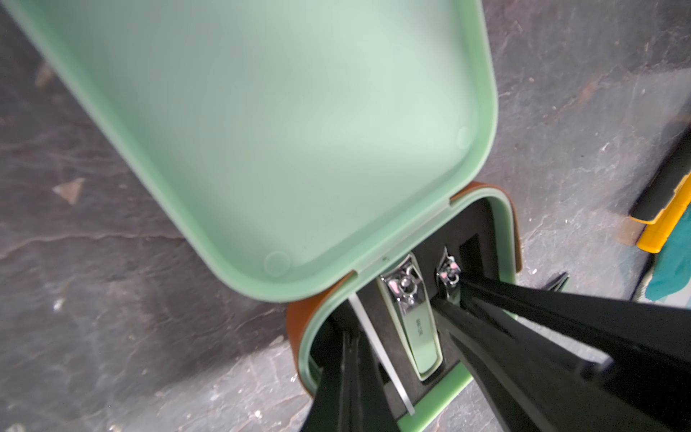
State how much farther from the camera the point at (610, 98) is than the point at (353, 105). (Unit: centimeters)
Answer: ~7.4 cm
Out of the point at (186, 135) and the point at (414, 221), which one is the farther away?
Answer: The point at (414, 221)
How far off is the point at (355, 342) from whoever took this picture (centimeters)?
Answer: ~8.6 cm
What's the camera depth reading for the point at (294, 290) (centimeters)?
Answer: ~7.9 cm
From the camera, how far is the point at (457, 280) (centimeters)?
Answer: ~11.9 cm
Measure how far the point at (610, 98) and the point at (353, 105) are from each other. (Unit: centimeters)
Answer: ~18.6 cm
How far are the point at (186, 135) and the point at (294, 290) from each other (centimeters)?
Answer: ~5.3 cm
